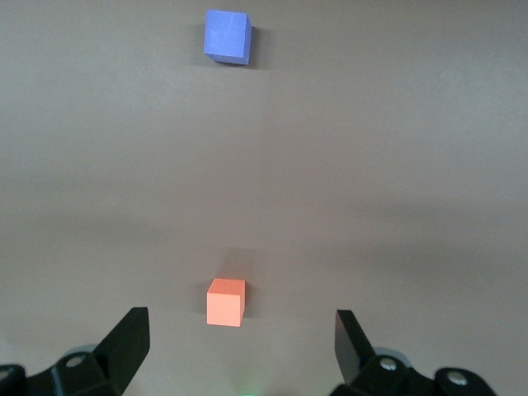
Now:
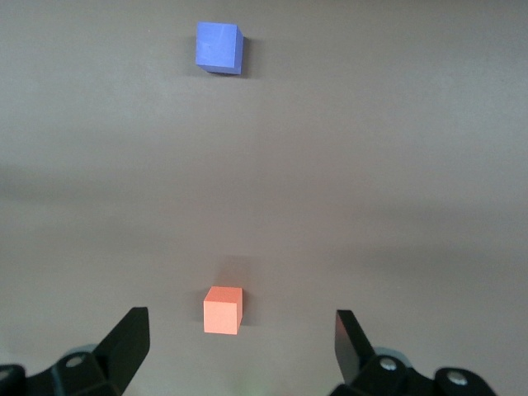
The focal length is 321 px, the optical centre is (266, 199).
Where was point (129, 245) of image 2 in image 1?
[131, 236]
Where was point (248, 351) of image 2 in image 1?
[250, 343]
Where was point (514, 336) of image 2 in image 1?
[512, 330]
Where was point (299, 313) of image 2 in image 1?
[302, 305]
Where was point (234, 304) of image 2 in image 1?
[237, 296]
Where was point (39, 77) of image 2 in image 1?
[41, 62]
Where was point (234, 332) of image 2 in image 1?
[237, 324]
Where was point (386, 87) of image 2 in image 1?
[394, 81]
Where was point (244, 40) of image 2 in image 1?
[253, 29]
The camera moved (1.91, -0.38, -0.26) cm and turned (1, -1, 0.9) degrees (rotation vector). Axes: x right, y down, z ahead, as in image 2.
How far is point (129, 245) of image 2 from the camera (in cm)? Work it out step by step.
Same point in image 1: (131, 236)
Lens distortion: small
Corrected for the turn = (131, 236) rotated by (-1, 1, -0.9) degrees = (138, 243)
Shift in x = 138 - 129 = 9 px, too small to triangulate
Depth by eye: about 62.0 cm
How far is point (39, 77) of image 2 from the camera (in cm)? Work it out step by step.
Same point in image 1: (41, 62)
Lens distortion: small
Corrected for the turn = (41, 62) rotated by (-1, 1, -0.9) degrees = (49, 74)
Shift in x = 49 - 39 = 10 px
Pixels from centre = 49 - 266 = -217 px
Depth = (focal length * move right - pixels from centre * move ahead) / shift = (321 * 1.91 - (-217) * (-0.26)) / 10 = (613.11 - 56.42) / 10 = 556.69 / 10 = 55.7 cm
